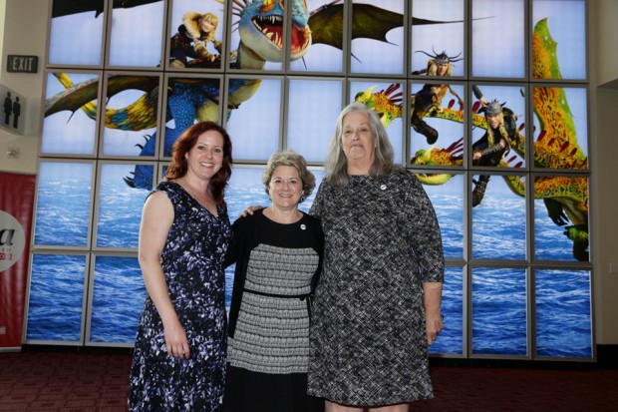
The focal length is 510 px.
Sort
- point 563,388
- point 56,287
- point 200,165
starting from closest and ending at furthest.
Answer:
point 200,165
point 563,388
point 56,287

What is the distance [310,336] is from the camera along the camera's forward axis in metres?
2.15

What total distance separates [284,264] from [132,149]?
4616 mm

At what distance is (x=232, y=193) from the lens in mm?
6082

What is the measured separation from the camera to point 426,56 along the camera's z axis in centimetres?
625

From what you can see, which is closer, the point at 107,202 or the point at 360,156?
the point at 360,156

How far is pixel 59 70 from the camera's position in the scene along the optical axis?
622 centimetres

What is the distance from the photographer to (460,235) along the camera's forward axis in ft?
19.7

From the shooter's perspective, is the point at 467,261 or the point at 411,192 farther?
the point at 467,261

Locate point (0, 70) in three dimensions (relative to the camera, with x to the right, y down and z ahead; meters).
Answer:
(-3.75, -1.65, 6.16)

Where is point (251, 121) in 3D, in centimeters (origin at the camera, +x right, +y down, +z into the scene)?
(-70, -103, 619)

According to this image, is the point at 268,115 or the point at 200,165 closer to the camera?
the point at 200,165

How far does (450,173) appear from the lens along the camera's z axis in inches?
239

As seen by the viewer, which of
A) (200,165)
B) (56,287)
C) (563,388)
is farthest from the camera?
(56,287)

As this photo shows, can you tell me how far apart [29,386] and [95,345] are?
5.27ft

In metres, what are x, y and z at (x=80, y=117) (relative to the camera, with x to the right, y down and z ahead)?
(-2.79, -1.08, 6.19)

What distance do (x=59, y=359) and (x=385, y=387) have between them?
15.1 feet

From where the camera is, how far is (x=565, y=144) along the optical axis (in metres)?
6.14

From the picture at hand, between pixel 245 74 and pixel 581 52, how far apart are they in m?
4.15

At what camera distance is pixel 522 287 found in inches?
235

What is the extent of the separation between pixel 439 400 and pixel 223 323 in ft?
9.43

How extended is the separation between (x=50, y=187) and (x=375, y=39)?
14.2ft

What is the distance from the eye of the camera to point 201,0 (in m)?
6.29
